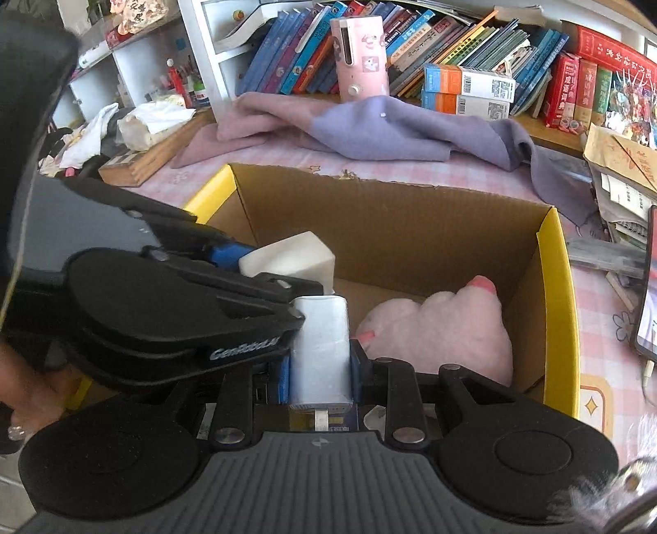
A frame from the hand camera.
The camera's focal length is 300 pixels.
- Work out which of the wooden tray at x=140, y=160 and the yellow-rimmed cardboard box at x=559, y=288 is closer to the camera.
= yellow-rimmed cardboard box
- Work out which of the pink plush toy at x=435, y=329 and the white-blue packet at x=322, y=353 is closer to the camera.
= white-blue packet
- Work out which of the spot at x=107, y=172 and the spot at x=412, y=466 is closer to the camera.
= spot at x=412, y=466
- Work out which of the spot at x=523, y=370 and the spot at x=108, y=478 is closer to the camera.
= spot at x=108, y=478
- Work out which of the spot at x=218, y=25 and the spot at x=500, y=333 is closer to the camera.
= spot at x=500, y=333
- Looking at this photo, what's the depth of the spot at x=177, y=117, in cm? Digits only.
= 45.0
